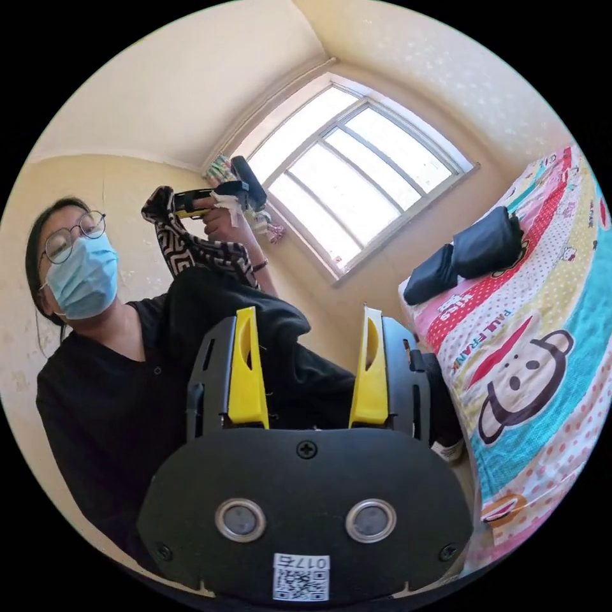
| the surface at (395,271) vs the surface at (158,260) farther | The surface at (395,271) |
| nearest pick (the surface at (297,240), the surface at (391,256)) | The surface at (391,256) |
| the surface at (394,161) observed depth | 168 centimetres |
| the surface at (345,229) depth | 220 centimetres |
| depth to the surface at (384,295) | 205 centimetres |
